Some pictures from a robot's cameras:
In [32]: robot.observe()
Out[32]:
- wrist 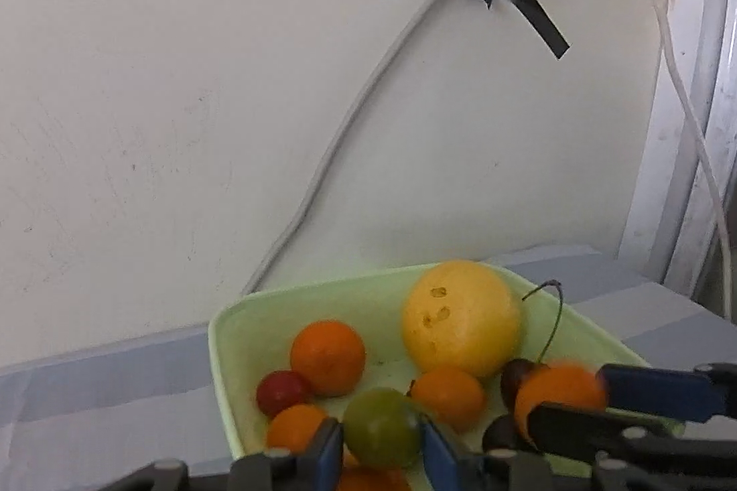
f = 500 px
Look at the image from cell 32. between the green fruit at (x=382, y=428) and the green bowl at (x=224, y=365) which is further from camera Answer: The farther one is the green bowl.
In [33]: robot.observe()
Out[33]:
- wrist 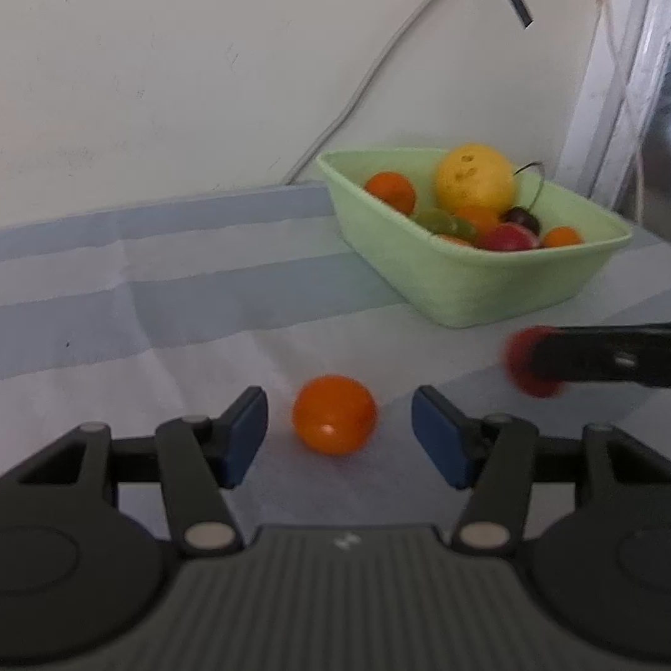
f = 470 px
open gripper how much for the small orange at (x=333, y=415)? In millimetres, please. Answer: That'd be about 30mm.
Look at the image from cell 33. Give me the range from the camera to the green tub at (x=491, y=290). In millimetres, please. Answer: About 223mm.
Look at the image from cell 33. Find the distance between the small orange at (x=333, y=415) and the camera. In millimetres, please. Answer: 154mm or so.
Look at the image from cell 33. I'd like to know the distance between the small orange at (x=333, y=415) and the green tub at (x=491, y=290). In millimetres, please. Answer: Close to 111mm.
